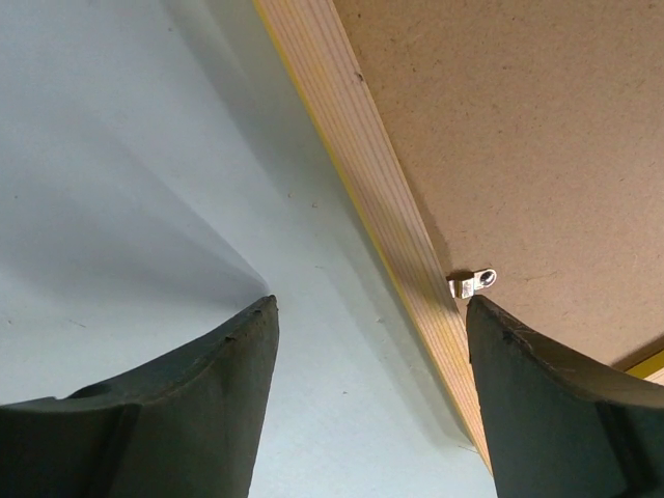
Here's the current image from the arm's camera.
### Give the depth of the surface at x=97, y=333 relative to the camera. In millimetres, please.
146

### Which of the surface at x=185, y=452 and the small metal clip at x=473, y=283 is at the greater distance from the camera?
small metal clip at x=473, y=283

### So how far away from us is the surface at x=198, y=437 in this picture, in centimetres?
9

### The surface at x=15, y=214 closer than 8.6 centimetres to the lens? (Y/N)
N

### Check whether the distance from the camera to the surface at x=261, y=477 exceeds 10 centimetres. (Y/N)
Y

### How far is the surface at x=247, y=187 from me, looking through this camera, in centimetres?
13

